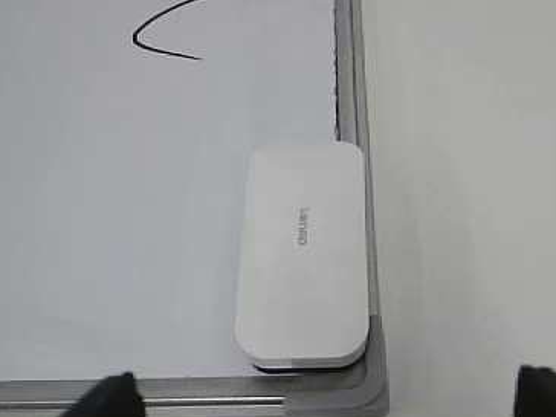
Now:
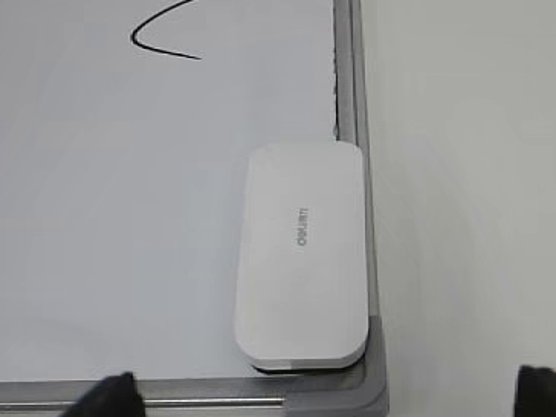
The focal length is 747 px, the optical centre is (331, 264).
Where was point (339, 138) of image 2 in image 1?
[340, 138]
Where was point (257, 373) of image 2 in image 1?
[258, 372]
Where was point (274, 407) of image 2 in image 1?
[275, 406]
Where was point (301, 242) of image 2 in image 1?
[302, 241]
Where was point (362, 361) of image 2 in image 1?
[363, 360]
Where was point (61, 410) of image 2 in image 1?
[62, 409]
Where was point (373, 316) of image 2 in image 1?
[373, 316]
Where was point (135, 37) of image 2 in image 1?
[136, 38]
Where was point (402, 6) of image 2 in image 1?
[402, 7]
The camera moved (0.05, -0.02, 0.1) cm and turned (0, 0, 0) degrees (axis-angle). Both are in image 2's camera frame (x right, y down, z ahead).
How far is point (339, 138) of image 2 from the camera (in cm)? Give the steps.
Match in image 1: (340, 138)
Lens distortion: small
Without the rotation = (340, 138) rotated by (0, 0, 0) degrees = (340, 138)
Parallax in x = 340 - 339 = 1 px, too small to triangulate
Depth ≈ 44.0 cm
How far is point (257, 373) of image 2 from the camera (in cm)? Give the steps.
Match in image 1: (258, 372)
Lens distortion: small
Without the rotation = (258, 372) rotated by (0, 0, 0) degrees = (258, 372)
Parallax in x = 258 - 257 = 1 px, too small to triangulate
Depth ≈ 34.8 cm
